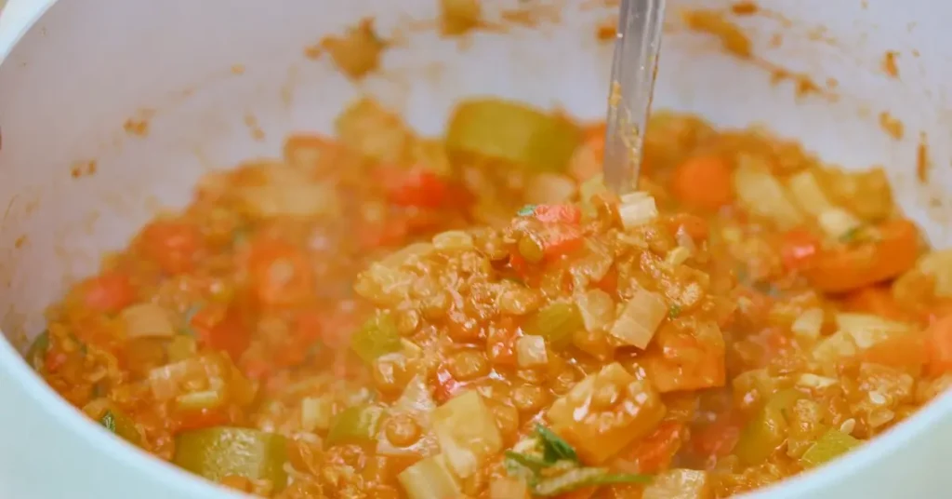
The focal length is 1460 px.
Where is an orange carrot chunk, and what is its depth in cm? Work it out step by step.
Pixel: (704, 182)
Edge pixels: (673, 178), (733, 187)
Size in the image = √((733 − 673)² + (187 − 178)²) = 61 px
Actual size ≈ 1.3 cm
Depth = focal length × actual size / size in the image = 1460 × 1.3 / 61 = 31.1 cm
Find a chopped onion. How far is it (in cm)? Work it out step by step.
Pixel: (856, 336)
Edge pixels: (813, 351), (910, 324)
Size in the image = √((910 − 813)² + (351 − 324)²) = 101 px
Actual size ≈ 2.0 cm
Depth = focal length × actual size / size in the image = 1460 × 2.0 / 101 = 28.9 cm
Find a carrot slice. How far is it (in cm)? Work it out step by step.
Pixel: (866, 260)
Edge pixels: (810, 282), (918, 238)
Size in the image = √((918 − 810)² + (282 − 238)²) = 117 px
Actual size ≈ 2.4 cm
Depth = focal length × actual size / size in the image = 1460 × 2.4 / 117 = 29.9 cm
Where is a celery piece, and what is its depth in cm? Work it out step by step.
Pixel: (512, 135)
Edge pixels: (448, 124), (578, 145)
Size in the image = √((578 − 448)² + (145 − 124)²) = 132 px
Actual size ≈ 2.9 cm
Depth = focal length × actual size / size in the image = 1460 × 2.9 / 132 = 32.1 cm
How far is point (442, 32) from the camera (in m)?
0.32
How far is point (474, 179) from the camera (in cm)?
32.0
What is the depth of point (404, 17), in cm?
32.0
